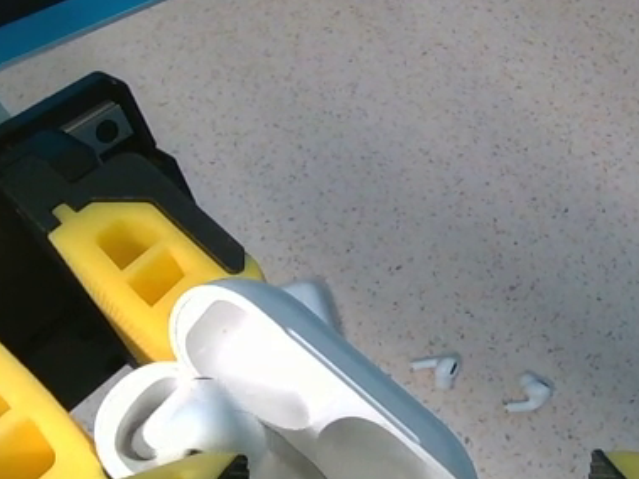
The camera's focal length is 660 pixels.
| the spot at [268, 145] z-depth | 571 millimetres. |
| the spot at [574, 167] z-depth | 524 millimetres. |
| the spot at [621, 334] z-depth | 442 millimetres. |
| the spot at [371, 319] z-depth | 472 millimetres. |
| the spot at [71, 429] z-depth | 116 millimetres. |
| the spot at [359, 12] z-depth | 655 millimetres. |
